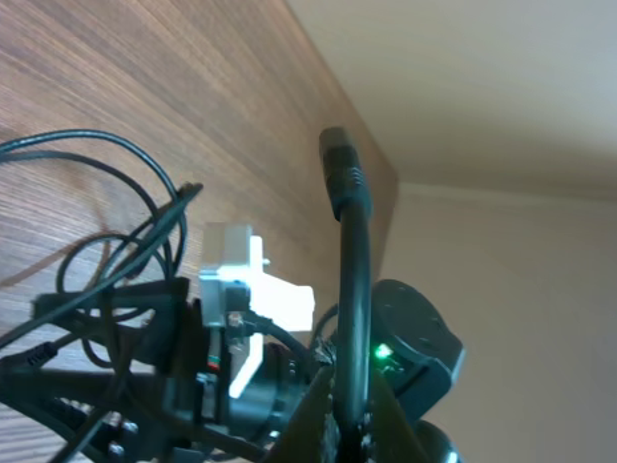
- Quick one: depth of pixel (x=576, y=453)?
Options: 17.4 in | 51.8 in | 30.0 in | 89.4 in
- 30.0 in
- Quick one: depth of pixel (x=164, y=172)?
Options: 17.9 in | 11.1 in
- 17.9 in
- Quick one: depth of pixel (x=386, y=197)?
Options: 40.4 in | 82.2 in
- 40.4 in
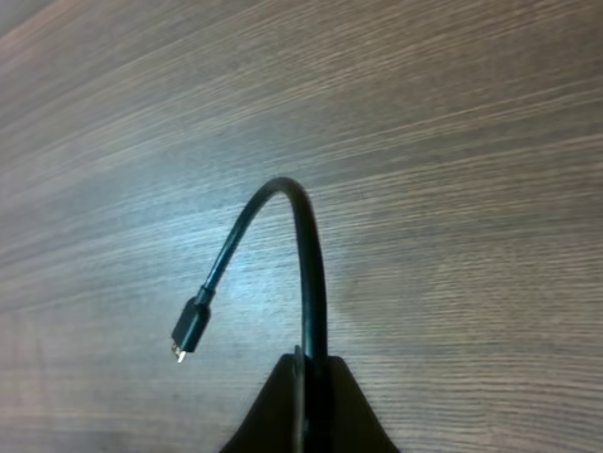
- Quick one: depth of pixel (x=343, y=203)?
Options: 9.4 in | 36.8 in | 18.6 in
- 9.4 in
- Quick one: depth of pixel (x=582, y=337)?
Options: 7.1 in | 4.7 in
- 7.1 in
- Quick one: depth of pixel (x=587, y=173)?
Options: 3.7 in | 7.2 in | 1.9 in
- 7.2 in
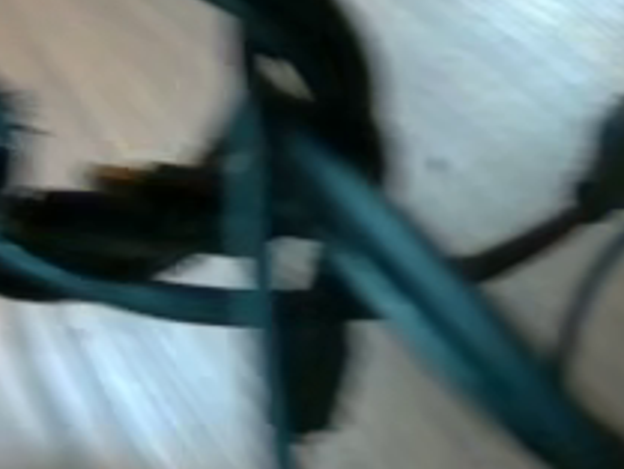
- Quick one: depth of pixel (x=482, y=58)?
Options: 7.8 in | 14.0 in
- 14.0 in
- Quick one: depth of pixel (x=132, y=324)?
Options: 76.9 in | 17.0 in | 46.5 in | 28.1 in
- 17.0 in
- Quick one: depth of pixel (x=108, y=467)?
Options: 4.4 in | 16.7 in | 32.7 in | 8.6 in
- 16.7 in
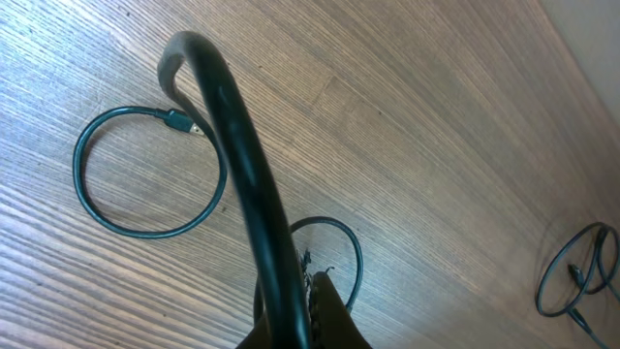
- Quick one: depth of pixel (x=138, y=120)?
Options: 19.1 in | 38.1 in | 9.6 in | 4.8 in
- 9.6 in
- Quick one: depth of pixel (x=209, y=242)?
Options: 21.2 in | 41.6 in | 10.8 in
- 10.8 in
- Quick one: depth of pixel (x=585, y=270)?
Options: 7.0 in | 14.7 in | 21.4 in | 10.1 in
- 21.4 in
